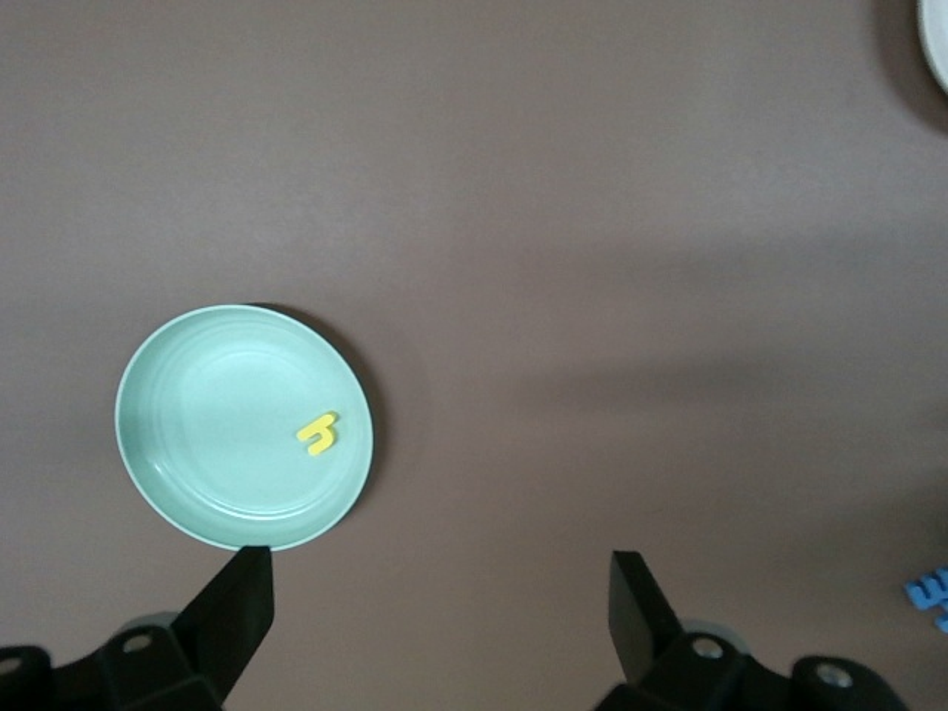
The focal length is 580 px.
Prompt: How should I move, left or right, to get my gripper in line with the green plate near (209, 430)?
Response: left

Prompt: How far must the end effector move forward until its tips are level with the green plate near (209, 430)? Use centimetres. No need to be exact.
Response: 30

